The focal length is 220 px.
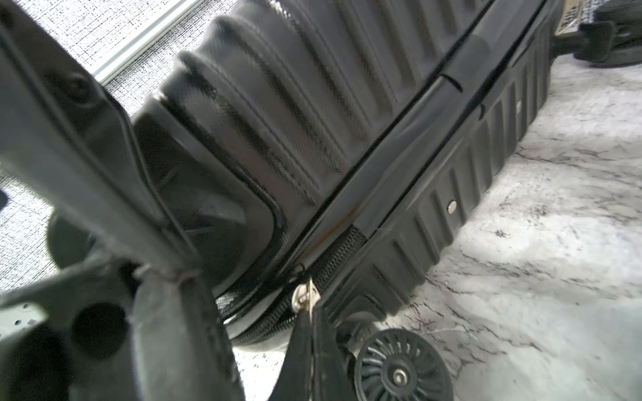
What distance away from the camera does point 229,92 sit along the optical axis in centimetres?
8.2

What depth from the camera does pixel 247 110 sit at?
84mm

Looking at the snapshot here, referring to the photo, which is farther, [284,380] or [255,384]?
[255,384]

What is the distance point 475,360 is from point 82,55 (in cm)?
85.0

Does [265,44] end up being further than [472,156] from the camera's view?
No

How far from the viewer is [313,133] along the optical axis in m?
0.100

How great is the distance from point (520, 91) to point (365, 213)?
148 mm

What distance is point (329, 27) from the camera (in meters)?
0.090

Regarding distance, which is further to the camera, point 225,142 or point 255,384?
point 255,384

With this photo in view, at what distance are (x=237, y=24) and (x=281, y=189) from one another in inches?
2.33

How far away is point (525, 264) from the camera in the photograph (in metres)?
0.160

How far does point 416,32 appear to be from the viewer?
0.104m

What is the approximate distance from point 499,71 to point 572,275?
0.129 metres

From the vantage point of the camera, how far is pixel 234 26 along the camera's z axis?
0.080 metres

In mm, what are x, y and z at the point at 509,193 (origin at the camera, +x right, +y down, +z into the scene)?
(171, -1, 194)

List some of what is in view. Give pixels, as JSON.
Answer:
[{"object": "zippers", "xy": [339, 255]}, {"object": "spinner wheel", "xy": [400, 369]}]

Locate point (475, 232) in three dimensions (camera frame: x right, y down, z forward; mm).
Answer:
(139, 30, 192)

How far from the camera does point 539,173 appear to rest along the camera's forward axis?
0.624 feet
